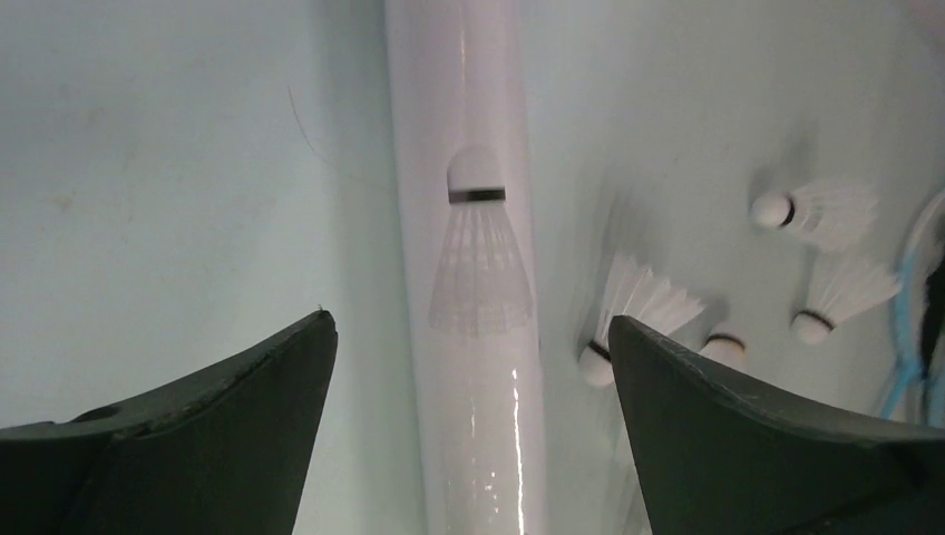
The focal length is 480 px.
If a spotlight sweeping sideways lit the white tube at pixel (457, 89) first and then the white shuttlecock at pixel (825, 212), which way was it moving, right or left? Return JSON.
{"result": "right"}
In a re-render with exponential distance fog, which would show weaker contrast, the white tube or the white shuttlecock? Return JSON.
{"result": "the white shuttlecock"}
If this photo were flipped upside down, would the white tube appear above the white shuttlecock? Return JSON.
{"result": "no"}
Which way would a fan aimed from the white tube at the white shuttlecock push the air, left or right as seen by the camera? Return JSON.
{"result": "right"}
